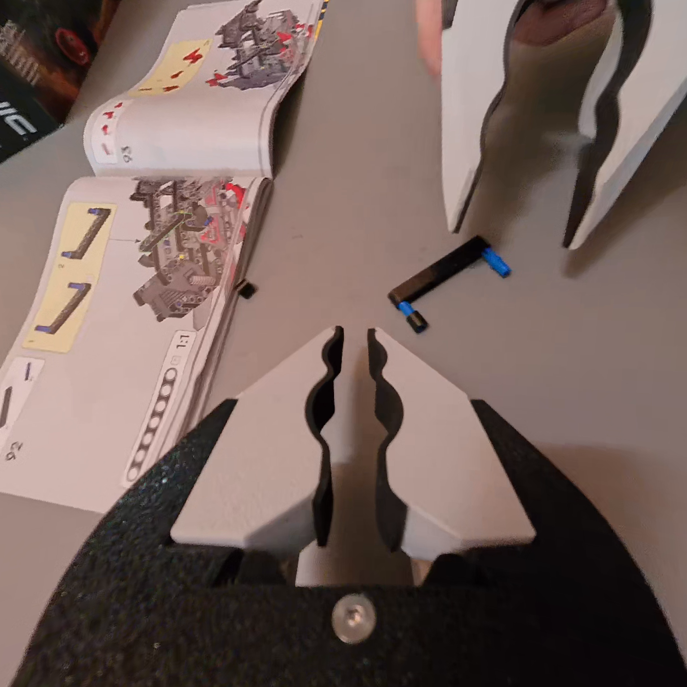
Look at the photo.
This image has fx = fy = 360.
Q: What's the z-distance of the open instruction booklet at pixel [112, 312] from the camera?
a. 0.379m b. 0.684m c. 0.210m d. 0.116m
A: c. 0.210m
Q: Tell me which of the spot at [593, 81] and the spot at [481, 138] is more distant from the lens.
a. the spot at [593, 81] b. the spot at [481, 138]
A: a. the spot at [593, 81]
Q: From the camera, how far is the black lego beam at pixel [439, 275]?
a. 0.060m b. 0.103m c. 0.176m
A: c. 0.176m
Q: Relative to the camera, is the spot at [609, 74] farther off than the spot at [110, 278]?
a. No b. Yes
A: a. No
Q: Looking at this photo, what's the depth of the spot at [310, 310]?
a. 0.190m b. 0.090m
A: a. 0.190m
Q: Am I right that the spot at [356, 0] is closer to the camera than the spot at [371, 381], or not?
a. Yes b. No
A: b. No
